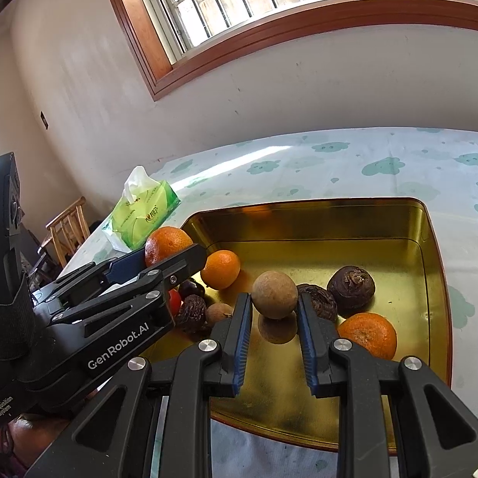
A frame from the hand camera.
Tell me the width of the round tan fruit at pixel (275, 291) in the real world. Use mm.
23 mm
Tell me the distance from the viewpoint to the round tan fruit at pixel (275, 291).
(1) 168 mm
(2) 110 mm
(2)
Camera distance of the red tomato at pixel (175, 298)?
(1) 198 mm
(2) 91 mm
(1)
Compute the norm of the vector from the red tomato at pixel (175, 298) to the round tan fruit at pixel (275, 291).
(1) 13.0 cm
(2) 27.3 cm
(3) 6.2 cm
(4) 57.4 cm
(1)
